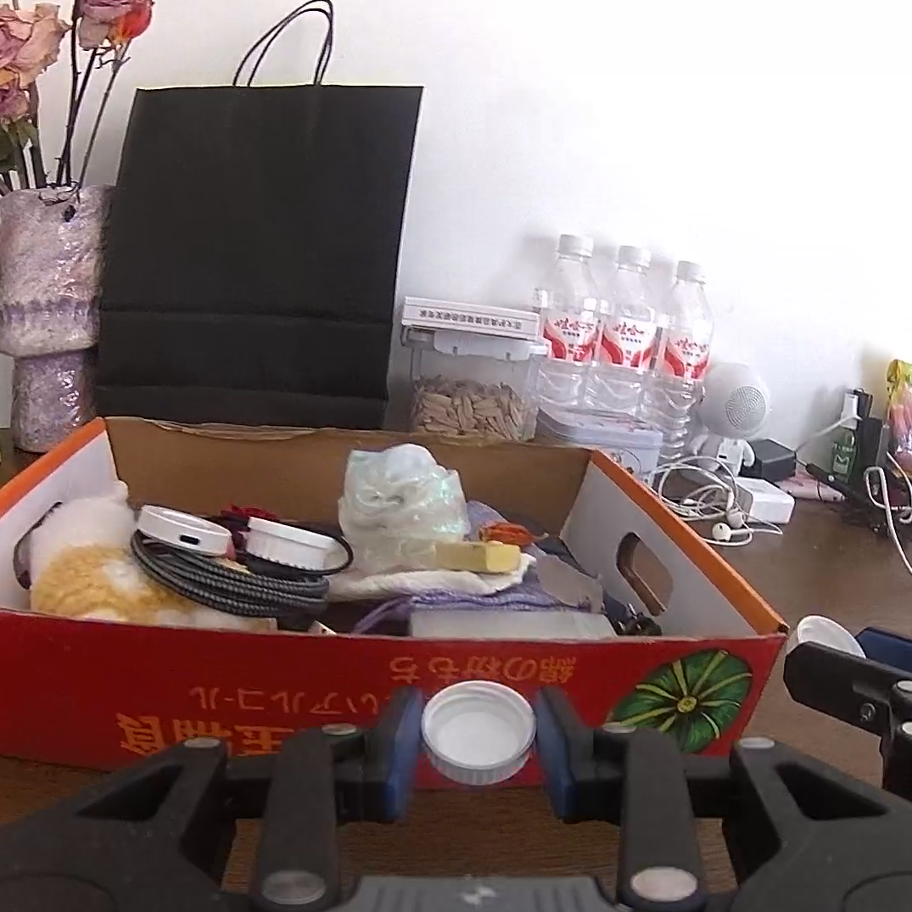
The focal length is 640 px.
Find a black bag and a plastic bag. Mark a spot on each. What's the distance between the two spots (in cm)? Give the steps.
Black bag: at (255, 222), depth ≈ 43.6 cm
Plastic bag: at (401, 506), depth ≈ 28.8 cm
Difference in the image plane ≈ 27.9 cm
Depth difference = 43.6 - 28.8 = 14.8 cm
Total distance = sqrt(difference in the image plane^2 + depth difference^2) = sqrt(27.9^2 + 14.8^2) = 31.6 cm
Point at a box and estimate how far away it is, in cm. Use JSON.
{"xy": [15, 682], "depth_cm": 16.8}
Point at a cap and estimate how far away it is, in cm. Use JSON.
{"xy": [477, 724], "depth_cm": 12.2}
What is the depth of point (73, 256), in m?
0.411
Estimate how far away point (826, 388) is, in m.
0.690
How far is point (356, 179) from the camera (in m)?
0.429
